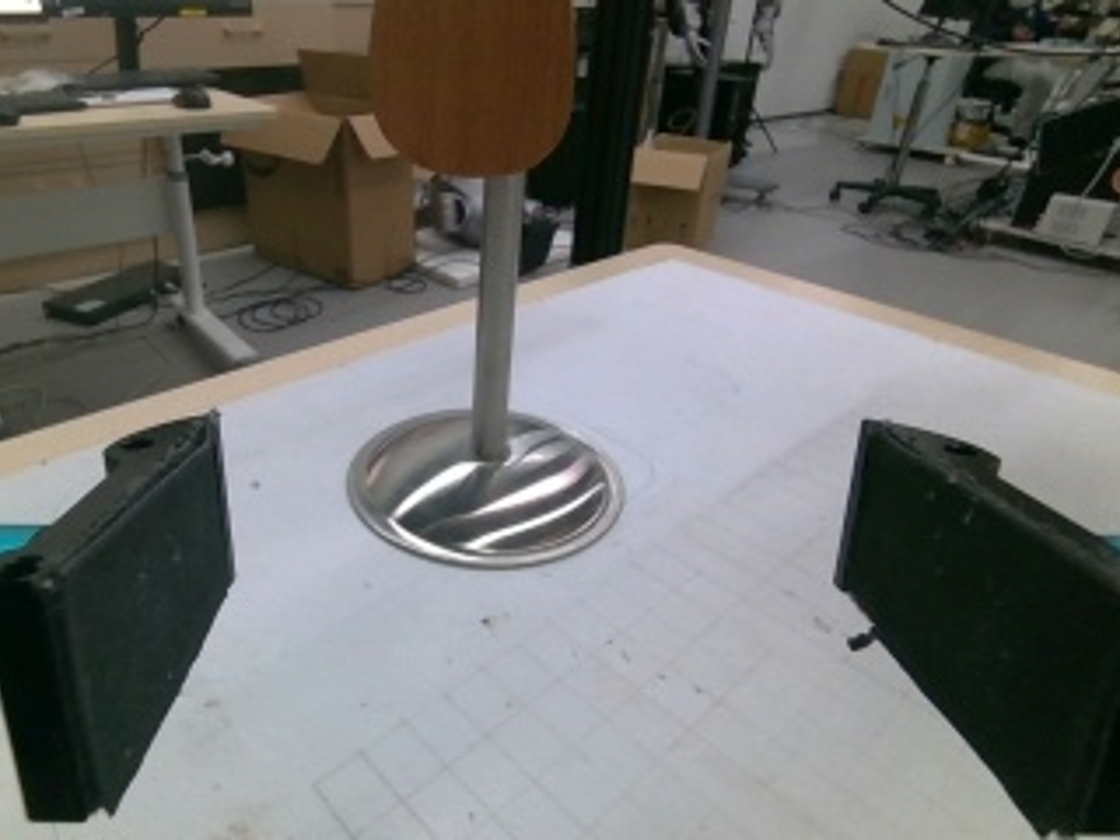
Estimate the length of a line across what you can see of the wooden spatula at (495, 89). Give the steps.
Actual span ≈ 7.2 cm
Edge pixels: (376, 89), (572, 89)
Span in pixels = 572 - 376 = 196 px
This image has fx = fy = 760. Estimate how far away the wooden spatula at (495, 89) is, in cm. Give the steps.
Distance = focal length * actual span / span in pixels = 760 * 7.2 / 196 = 27.9 cm
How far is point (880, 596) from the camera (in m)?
0.091
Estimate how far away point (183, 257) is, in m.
2.021
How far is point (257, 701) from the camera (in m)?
0.286
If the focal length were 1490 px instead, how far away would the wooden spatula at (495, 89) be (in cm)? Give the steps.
Distance = focal length * actual span / span in pixels = 1490 * 7.2 / 196 = 54.7 cm
